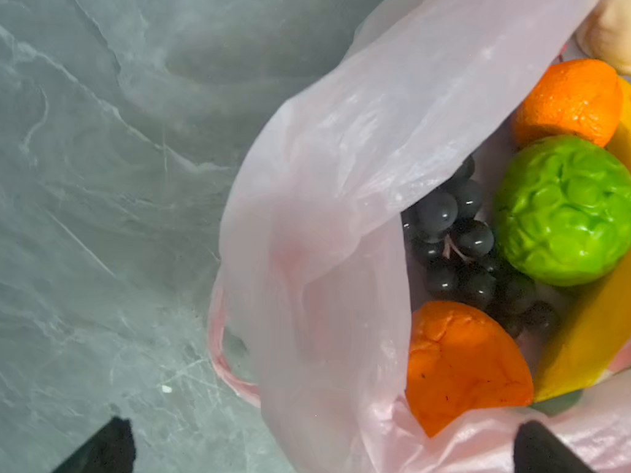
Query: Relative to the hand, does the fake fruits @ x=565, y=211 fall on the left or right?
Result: right
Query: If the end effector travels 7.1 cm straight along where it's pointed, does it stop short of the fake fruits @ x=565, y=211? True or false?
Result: true
